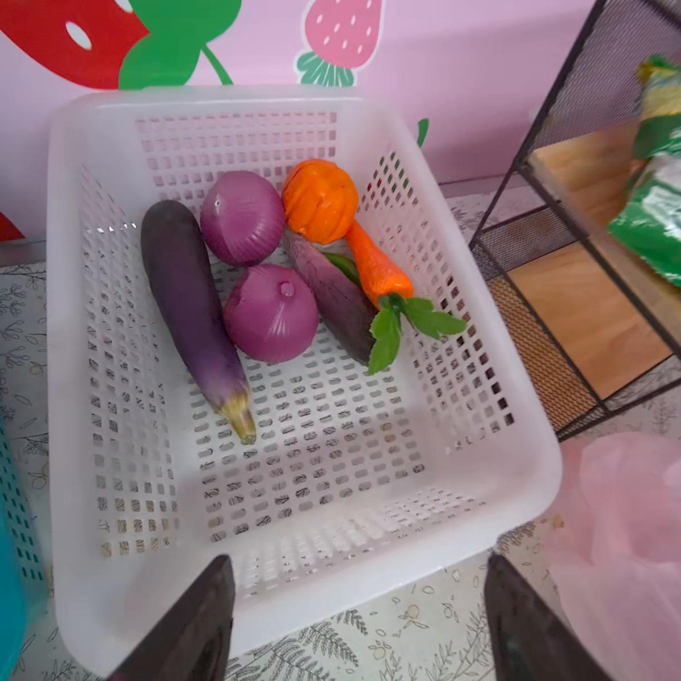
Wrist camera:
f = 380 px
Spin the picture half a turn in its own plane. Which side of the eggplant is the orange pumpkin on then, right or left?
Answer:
Left
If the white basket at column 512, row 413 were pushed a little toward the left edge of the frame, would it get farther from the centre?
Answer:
No
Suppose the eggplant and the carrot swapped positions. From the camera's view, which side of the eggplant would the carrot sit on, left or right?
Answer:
Left
